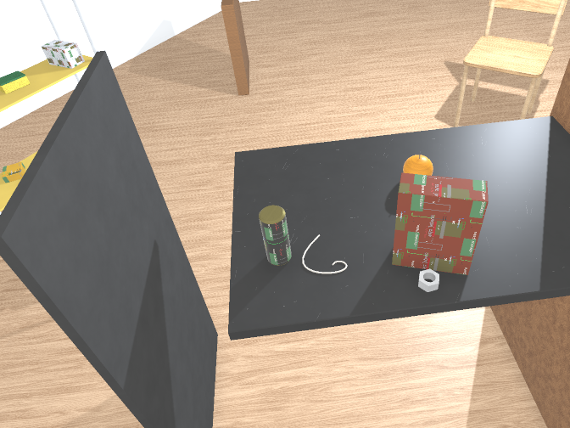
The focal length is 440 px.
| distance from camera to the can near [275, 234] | 887 millimetres |
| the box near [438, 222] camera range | 805 millimetres |
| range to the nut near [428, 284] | 851 millimetres |
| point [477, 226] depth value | 786 millimetres |
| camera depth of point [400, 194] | 786 millimetres |
